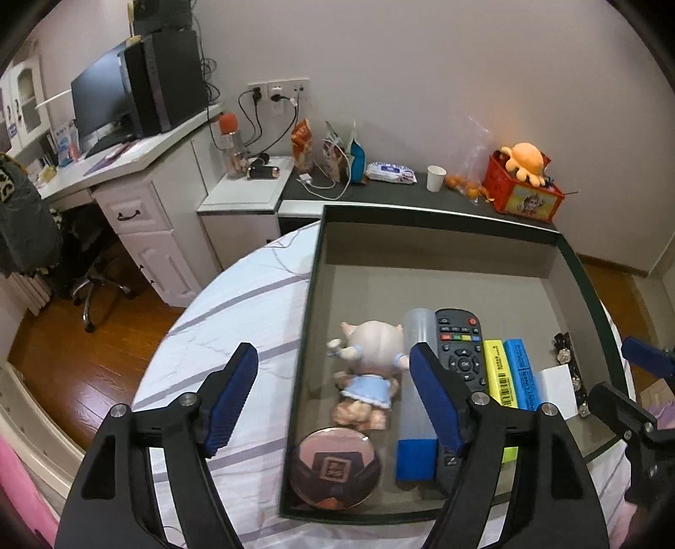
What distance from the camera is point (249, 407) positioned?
16.8 centimetres

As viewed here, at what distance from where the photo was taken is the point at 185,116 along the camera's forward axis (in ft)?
2.217

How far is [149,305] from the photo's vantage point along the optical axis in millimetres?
1076

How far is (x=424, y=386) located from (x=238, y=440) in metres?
0.139

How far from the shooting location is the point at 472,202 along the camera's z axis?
890 millimetres

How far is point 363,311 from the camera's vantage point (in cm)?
22.0

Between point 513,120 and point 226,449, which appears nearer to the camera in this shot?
point 226,449

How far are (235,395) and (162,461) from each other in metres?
0.143

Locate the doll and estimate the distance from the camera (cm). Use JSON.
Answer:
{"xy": [371, 372], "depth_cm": 15.6}

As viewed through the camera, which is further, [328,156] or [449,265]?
[328,156]

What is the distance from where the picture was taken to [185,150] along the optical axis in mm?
692

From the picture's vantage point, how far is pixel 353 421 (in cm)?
14.1

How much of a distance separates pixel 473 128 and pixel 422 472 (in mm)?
1056

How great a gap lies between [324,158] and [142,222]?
2.354ft

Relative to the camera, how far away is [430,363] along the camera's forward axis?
94mm

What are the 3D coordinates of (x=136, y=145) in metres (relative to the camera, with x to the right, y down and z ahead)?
(-0.643, -0.438, 0.594)

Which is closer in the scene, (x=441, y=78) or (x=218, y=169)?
(x=441, y=78)

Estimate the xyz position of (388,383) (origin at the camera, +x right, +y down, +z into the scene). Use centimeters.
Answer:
(3.7, 6.8, 15.5)
